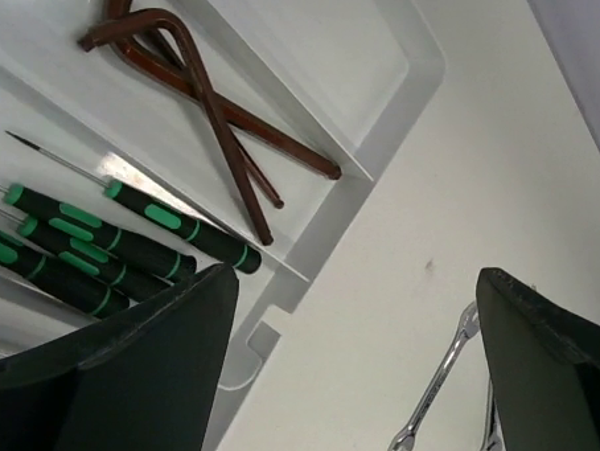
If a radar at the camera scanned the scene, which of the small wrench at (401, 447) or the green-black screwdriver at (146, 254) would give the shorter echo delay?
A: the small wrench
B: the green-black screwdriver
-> B
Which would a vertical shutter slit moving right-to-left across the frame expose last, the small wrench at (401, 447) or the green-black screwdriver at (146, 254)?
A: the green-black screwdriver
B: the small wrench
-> A
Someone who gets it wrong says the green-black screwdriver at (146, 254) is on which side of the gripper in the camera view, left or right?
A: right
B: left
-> A
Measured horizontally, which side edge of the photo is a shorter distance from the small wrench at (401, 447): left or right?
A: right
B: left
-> A
